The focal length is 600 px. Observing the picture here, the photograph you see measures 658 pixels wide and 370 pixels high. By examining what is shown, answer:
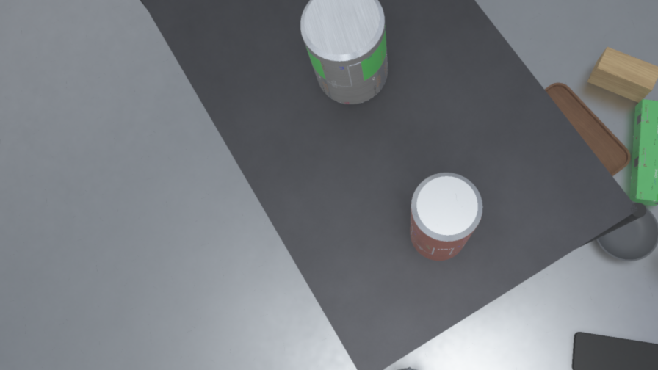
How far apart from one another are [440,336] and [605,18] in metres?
0.72

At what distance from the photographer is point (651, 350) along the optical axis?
1.07 meters

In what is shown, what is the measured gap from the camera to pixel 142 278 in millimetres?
1221

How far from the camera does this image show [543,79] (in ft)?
3.99

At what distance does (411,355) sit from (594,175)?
64.5cm

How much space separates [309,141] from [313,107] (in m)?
0.04

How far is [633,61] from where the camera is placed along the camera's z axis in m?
1.13

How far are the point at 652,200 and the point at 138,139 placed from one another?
102.6cm

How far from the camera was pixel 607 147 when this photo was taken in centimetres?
116.4

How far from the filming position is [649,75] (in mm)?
1122

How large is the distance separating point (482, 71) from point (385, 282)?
23.4 cm

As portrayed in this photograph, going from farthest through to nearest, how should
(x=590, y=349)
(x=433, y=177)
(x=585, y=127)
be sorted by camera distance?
(x=585, y=127) > (x=590, y=349) > (x=433, y=177)

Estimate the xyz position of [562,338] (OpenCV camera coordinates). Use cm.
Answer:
(42.5, 28.0, 109.6)

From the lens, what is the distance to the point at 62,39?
1.38m

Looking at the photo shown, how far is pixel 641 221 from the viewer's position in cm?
112.1

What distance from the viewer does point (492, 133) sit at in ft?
1.96

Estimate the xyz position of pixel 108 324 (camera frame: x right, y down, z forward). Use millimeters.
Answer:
(-442, 279, 1208)

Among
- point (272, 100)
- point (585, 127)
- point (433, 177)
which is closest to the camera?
point (433, 177)

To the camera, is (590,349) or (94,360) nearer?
(590,349)

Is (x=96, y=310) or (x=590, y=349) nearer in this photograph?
(x=590, y=349)

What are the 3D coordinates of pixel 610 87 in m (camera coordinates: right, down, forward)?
(0.551, -0.190, 1.179)

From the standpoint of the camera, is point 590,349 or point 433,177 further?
point 590,349

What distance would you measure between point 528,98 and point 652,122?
670 mm
